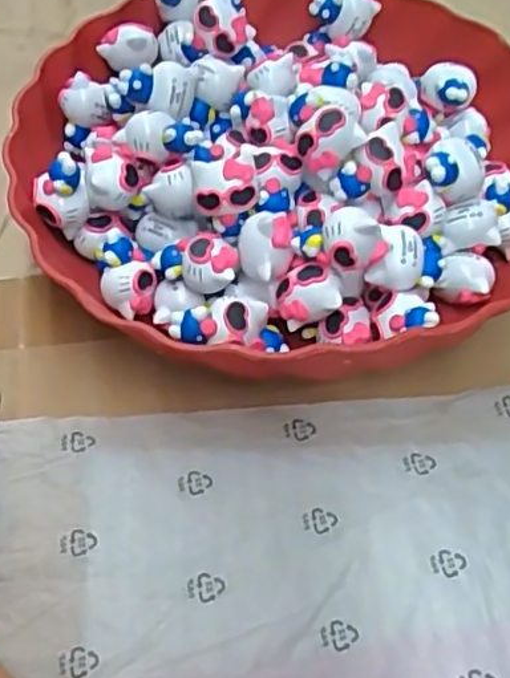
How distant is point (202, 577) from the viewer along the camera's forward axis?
0.25 m

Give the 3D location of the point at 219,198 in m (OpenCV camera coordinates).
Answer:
(-0.014, -0.054, 0.289)

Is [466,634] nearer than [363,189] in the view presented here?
Yes

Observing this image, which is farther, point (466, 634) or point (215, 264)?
point (215, 264)

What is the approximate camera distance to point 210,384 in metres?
0.30

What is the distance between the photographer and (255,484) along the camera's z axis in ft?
0.89

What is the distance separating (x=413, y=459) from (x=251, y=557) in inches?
2.87

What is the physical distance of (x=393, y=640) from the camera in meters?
0.25

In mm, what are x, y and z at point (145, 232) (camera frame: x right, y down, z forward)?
(-47, -46, 324)

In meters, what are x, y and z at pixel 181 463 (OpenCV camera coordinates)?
(-0.027, 0.046, 0.275)

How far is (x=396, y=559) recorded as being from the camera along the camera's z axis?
0.26m

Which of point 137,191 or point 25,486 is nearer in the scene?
point 25,486

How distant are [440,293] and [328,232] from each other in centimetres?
6.8

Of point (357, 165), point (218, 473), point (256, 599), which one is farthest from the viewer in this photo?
point (357, 165)

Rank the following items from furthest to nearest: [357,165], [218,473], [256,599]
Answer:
[357,165] → [218,473] → [256,599]

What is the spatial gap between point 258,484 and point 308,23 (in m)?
0.26

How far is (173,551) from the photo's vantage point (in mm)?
253

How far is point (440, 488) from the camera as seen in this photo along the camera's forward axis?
277 millimetres

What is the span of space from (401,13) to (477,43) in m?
0.04

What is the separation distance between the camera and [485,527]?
0.27 metres

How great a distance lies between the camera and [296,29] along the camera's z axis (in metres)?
0.40

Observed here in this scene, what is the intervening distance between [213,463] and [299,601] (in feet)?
0.19

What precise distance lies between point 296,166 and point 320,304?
6.2 cm
